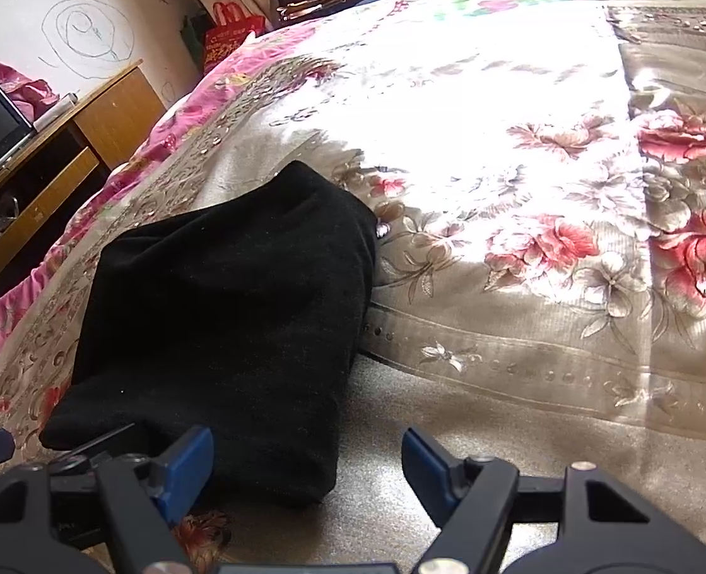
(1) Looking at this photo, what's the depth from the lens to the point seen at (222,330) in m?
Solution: 0.278
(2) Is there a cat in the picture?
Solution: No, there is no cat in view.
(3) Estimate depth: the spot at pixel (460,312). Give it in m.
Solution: 0.273
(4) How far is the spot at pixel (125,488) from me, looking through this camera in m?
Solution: 0.072
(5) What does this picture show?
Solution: A gripper with blue pads is in front of a piece of black fabric lying on a bed with a shiny floral cover, with wooden furniture in the background.
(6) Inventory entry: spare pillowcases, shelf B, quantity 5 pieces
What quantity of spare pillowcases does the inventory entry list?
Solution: The entry lists 5 pieces.
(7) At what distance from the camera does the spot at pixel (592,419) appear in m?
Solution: 0.193
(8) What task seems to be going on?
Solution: Handling or folding a black cloth
